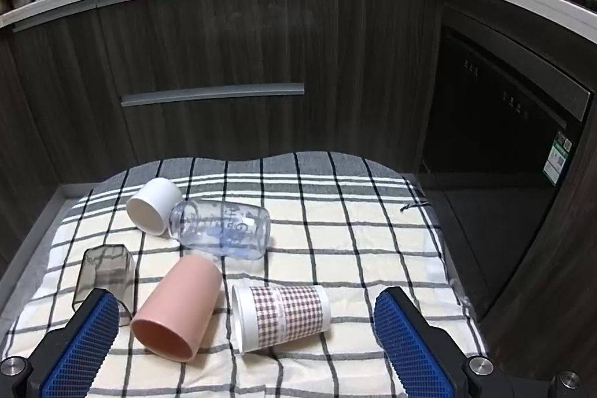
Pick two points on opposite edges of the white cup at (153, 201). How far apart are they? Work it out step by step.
Physical span ≈ 8.4 cm
Opposite edges: (140, 230), (165, 178)
Span in pixels = √((165 − 140)² + (230 − 178)²) = 58 px
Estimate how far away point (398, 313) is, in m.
0.09
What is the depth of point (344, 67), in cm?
96.2
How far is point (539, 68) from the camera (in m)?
0.42
